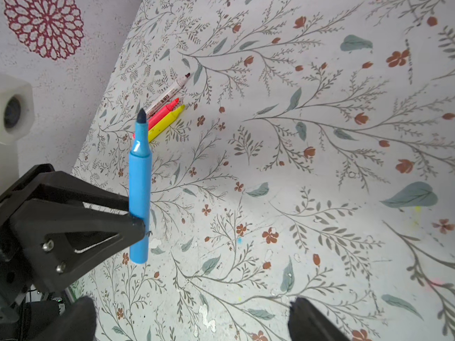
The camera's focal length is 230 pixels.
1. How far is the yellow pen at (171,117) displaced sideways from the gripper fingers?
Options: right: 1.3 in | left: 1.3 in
left: 1.3 in
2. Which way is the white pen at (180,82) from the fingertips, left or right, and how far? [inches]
left: 0.7 in
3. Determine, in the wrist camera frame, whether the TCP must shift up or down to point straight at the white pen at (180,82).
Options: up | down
up
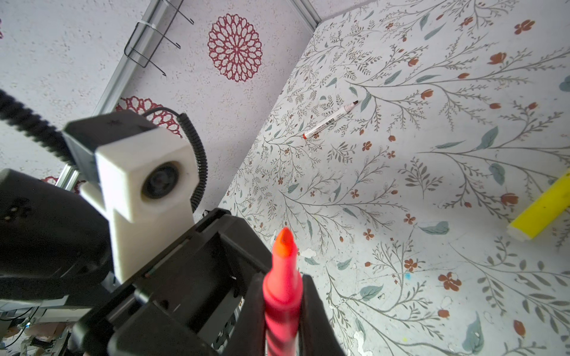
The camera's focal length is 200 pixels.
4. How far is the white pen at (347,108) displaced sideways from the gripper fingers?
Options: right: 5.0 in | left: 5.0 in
right: 5.0 in
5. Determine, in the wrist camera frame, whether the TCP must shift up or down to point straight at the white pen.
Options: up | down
up
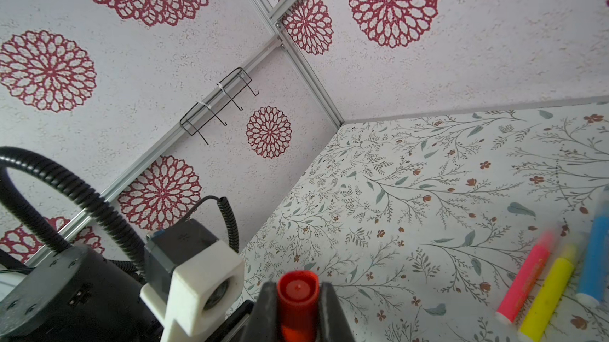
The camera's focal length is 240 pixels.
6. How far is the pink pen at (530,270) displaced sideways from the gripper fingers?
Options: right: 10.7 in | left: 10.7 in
right: 10.7 in
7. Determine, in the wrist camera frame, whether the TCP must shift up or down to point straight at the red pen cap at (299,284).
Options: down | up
up
